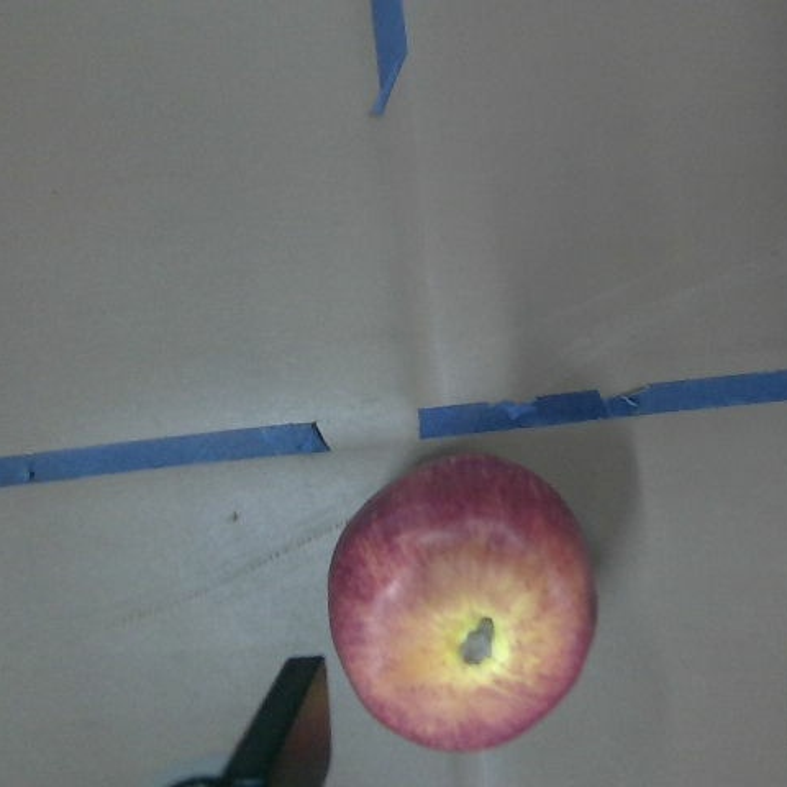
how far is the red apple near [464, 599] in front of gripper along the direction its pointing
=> 0.030 metres
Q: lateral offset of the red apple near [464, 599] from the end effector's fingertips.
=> left: 0.020 metres
